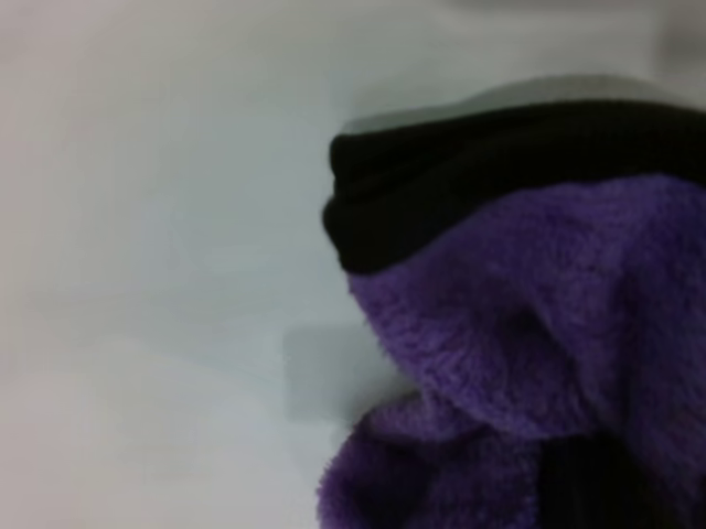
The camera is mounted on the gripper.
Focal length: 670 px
(1) Find the white table and give the pixel. Format: JSON
Solution: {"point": [167, 220]}
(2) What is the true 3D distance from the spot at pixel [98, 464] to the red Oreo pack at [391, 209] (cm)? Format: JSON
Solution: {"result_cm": null}
(3) Check whether the camera can see a rag. Format: JSON
Solution: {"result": true}
